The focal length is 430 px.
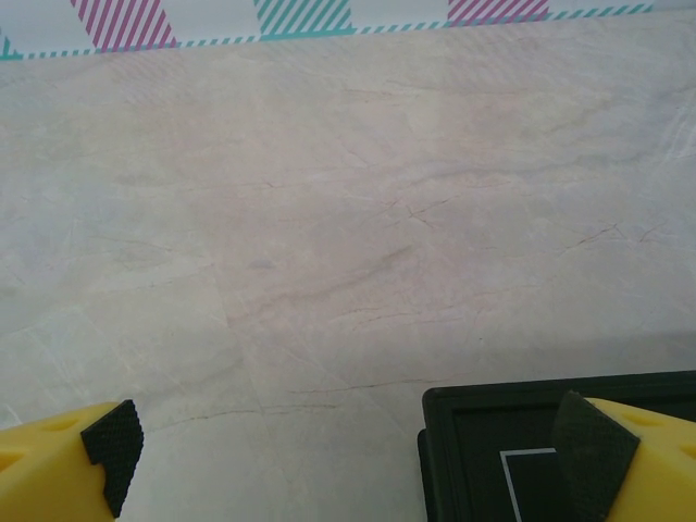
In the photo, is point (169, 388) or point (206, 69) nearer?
point (169, 388)

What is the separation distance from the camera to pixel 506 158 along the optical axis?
24.9 cm

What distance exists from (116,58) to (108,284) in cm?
27.6

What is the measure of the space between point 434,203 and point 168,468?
0.175m

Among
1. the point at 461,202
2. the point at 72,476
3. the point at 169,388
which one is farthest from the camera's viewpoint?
the point at 461,202

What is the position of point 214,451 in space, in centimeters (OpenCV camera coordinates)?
(-4.9, 7.2, 16.2)

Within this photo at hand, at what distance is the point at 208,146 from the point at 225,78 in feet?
0.295

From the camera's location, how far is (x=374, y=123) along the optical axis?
28.4 centimetres

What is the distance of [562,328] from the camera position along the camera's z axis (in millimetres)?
179

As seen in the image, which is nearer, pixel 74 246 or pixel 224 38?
pixel 74 246

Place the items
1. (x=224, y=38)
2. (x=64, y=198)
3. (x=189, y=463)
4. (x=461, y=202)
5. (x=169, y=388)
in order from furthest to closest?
(x=224, y=38) → (x=64, y=198) → (x=461, y=202) → (x=169, y=388) → (x=189, y=463)

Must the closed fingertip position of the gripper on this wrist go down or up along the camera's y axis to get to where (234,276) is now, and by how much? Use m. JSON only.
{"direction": "up", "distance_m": 0.028}

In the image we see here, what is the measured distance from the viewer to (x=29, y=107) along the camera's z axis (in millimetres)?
348

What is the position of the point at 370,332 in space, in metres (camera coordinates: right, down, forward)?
(0.012, 0.030, 0.187)

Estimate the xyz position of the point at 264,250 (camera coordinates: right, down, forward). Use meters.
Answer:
(-0.041, -0.006, 0.223)

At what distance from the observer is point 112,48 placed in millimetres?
429

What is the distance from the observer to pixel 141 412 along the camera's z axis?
0.573 ft

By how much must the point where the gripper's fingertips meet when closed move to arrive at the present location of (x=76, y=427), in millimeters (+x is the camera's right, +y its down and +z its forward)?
(-50, -5, -16)

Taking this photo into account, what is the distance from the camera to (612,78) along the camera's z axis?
28.8 centimetres

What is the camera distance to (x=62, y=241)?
0.243 metres

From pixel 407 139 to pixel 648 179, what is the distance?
13.5cm

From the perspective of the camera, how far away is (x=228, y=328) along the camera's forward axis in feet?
0.641

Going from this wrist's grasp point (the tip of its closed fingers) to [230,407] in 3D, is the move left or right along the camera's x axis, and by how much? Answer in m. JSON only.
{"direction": "left", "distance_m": 0.047}

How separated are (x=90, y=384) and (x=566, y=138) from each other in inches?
11.20

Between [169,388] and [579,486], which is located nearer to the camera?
[579,486]

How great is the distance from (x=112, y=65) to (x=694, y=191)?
0.444 meters

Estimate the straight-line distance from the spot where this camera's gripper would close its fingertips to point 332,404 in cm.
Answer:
7.9
